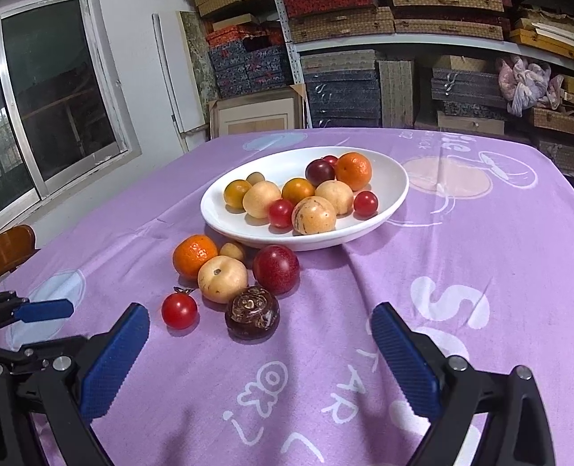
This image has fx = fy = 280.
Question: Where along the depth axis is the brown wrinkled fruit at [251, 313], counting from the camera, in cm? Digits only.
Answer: 18.9

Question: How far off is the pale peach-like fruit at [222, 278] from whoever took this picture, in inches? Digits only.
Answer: 8.5

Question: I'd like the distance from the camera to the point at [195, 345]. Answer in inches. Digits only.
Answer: 7.6

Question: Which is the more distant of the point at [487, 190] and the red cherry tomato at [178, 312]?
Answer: point at [487, 190]

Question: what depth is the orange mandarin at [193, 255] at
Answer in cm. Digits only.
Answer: 24.0

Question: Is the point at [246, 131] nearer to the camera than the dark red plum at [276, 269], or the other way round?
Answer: dark red plum at [276, 269]

